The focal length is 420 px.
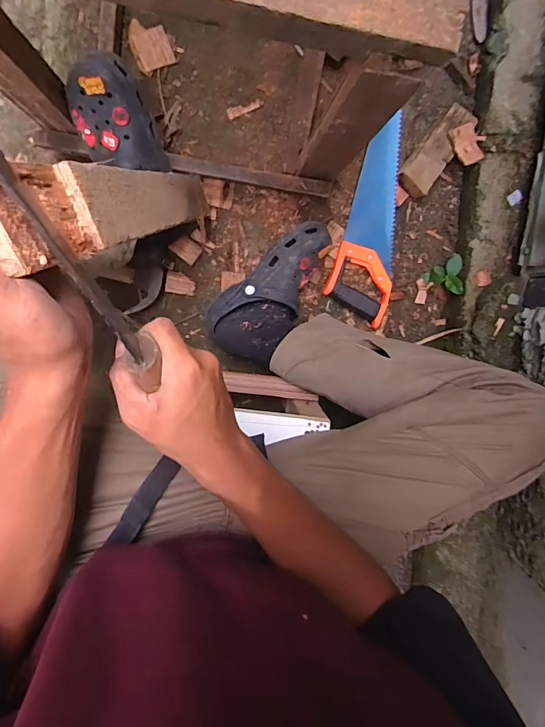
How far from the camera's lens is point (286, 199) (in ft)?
2.42

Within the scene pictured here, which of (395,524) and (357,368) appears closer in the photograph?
(395,524)

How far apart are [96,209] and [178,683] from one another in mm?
292

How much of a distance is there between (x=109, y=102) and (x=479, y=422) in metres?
0.61

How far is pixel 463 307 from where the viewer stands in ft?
2.46

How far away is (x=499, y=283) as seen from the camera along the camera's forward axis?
73.0cm

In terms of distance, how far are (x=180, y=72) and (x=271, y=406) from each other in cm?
58.7

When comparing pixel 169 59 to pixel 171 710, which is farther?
pixel 169 59

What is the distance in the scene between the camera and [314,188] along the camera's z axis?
67.4 cm

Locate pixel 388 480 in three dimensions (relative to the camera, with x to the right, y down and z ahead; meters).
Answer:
(0.134, 0.136, 0.485)

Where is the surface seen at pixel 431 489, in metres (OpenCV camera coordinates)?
(0.187, 0.148, 0.490)

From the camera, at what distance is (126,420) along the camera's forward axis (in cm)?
31.8

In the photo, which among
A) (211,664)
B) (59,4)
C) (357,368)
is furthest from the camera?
(59,4)

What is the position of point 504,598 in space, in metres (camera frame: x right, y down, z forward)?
(0.411, 0.417, 0.742)

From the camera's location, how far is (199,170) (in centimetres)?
65.9

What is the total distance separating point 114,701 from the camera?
0.710 ft

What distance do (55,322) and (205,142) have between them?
0.60m

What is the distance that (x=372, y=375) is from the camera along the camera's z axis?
586 mm

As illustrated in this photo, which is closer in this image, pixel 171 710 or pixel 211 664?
pixel 171 710

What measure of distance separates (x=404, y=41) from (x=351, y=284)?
0.47 m

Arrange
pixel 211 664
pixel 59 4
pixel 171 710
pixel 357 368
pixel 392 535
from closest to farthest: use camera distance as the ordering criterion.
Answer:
pixel 171 710 < pixel 211 664 < pixel 392 535 < pixel 357 368 < pixel 59 4

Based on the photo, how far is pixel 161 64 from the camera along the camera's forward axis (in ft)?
2.27

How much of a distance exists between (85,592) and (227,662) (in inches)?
4.31
